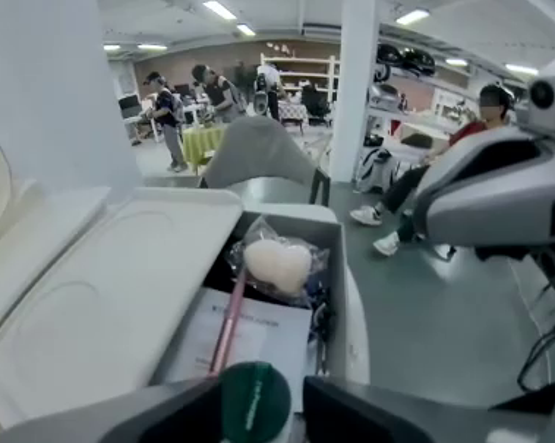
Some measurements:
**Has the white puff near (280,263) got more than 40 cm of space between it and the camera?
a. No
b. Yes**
a

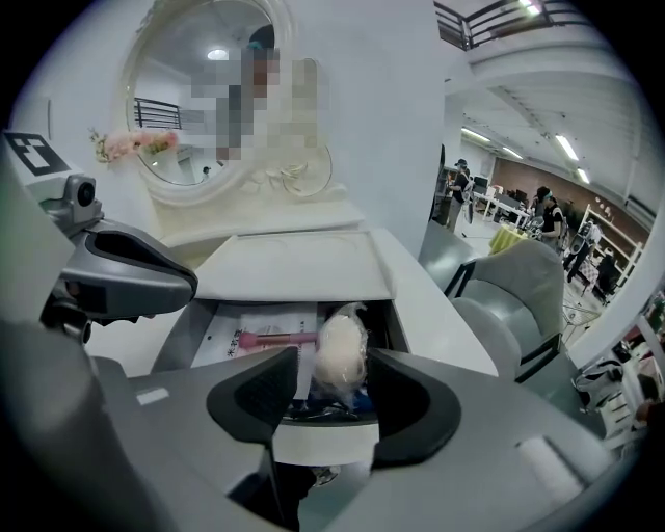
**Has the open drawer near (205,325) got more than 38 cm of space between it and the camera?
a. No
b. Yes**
a

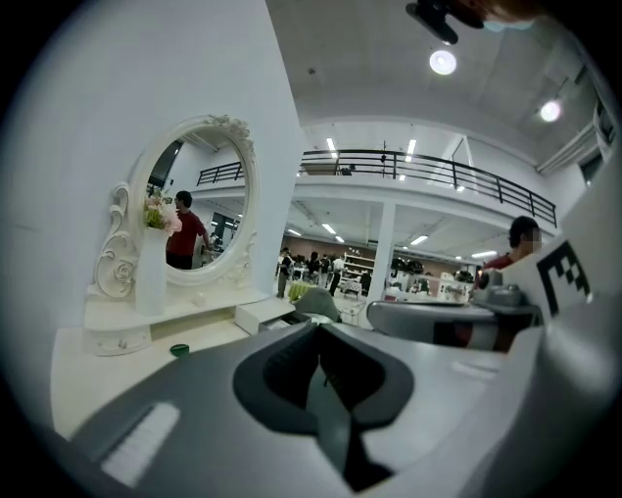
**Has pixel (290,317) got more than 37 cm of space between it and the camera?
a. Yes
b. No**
a

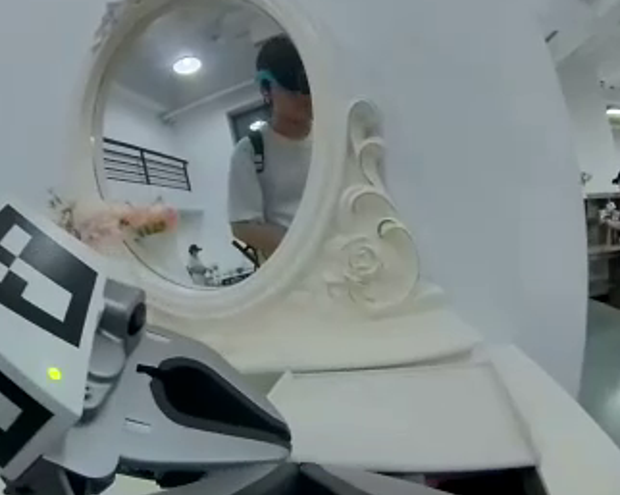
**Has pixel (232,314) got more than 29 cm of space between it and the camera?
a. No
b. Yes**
b

